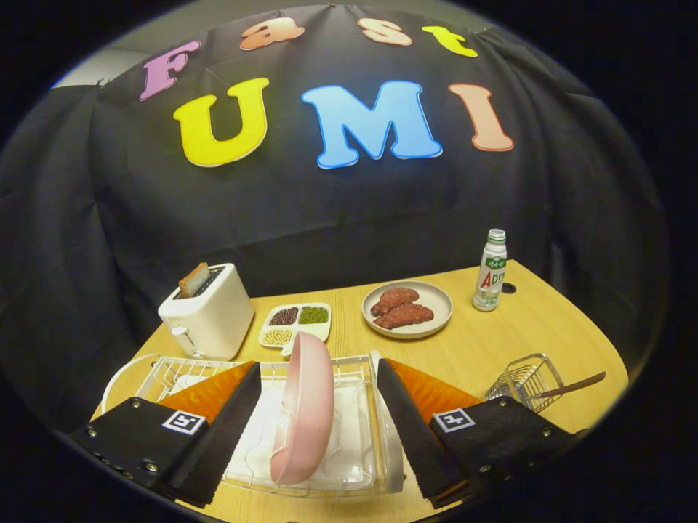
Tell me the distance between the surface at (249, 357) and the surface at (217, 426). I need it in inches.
15.6 inches

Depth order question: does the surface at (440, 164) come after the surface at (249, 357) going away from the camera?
Yep

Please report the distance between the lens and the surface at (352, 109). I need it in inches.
20.9 inches

